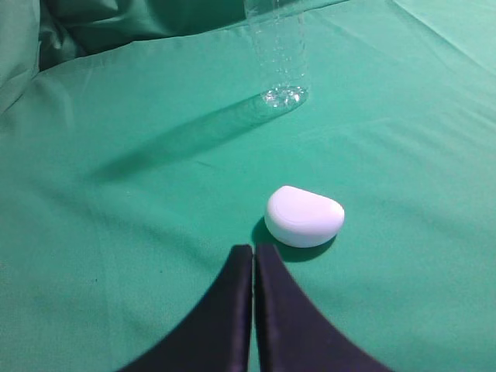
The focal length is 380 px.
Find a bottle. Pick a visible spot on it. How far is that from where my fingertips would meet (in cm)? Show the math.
Where the fingertips would meet: pixel (255, 273), depth ~ 12.0 cm
Bottle: pixel (274, 19), depth ~ 36.6 cm
Ahead = object depth - fingertip depth = 36.6 - 12.0 = 24.6 cm
Right of the fingertips ~ 2.3 cm
Down from the fingertips ~ -17.8 cm
Distance = sqrt(ahead**2 + right**2 + down**2) = sqrt(24.6**2 + 2.3**2 + (-17.8)**2) = 30.5 cm
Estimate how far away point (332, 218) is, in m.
0.27
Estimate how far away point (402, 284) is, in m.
0.25
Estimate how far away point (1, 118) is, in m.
0.53
